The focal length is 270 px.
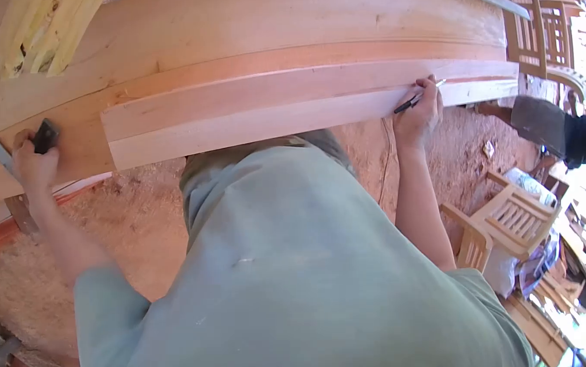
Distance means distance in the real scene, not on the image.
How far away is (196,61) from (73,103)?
237mm

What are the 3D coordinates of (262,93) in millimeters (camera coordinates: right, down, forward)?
(-45, -137, 388)

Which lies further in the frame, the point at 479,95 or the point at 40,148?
the point at 479,95

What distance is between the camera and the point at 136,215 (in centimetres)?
128.0

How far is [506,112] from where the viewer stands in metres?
1.414

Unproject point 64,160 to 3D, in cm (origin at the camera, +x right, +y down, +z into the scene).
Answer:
(-42.7, -3.3, 36.3)

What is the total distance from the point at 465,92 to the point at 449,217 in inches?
70.97

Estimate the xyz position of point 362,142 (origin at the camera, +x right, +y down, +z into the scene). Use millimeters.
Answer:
(410, -229, 1510)

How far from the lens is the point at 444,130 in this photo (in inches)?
66.33

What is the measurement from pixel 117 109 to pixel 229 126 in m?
0.181

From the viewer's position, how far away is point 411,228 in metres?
0.401

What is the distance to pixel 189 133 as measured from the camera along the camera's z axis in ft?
1.257

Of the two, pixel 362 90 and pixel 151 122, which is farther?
pixel 362 90

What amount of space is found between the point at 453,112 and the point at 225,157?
1.755 meters

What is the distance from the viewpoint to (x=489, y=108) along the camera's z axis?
1.573 meters

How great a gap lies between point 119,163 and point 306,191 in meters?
0.298

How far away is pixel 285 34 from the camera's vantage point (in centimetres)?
40.4

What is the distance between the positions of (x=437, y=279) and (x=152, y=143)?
0.418 m

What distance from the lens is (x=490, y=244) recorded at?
1.441 metres

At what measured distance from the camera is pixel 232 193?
34.6 centimetres
